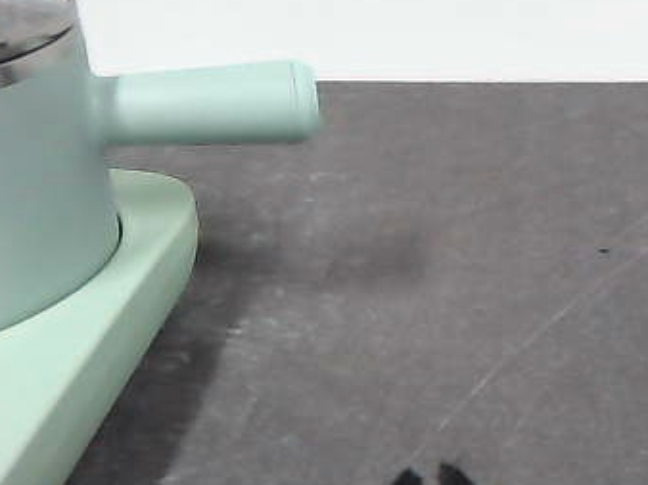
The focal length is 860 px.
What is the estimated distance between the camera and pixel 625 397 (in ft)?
1.093

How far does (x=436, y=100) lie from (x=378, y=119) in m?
0.062

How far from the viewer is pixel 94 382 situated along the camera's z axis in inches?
11.60

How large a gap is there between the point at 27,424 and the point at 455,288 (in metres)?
0.218

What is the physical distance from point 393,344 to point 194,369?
86 mm

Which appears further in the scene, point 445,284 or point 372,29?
point 372,29

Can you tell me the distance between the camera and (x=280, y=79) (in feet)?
1.089

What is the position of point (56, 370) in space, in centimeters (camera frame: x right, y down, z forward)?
(-8.4, 4.1, 28.5)

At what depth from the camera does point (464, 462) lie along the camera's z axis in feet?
1.007

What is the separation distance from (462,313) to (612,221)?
0.131 m

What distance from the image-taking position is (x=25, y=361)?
0.950ft

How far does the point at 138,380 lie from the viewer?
1.207 ft

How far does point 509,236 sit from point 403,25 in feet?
0.961

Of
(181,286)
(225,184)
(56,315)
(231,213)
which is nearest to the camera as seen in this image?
(56,315)

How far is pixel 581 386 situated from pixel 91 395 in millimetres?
188

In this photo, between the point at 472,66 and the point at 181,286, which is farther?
the point at 472,66

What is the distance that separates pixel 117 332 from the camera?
0.313 meters

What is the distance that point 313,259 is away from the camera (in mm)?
453

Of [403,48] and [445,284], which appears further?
[403,48]

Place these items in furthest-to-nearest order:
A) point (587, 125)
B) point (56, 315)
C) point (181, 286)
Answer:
point (587, 125) > point (181, 286) > point (56, 315)

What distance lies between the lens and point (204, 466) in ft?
1.043

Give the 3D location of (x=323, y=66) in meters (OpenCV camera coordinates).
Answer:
(0.000, -0.145, 0.728)

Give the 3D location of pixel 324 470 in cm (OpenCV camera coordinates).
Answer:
(0.0, 8.3, 31.0)
